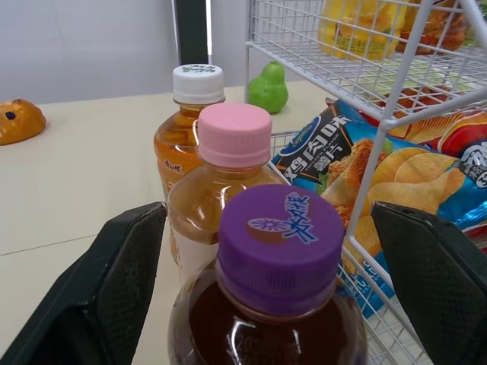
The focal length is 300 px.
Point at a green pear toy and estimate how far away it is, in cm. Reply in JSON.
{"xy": [268, 90], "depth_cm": 50.2}
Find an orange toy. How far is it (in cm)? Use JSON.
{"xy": [23, 121], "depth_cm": 41.9}
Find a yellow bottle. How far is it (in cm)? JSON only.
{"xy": [196, 83], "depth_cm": 16.4}
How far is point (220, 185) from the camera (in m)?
0.125
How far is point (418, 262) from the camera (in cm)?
7.5
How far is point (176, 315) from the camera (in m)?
0.086
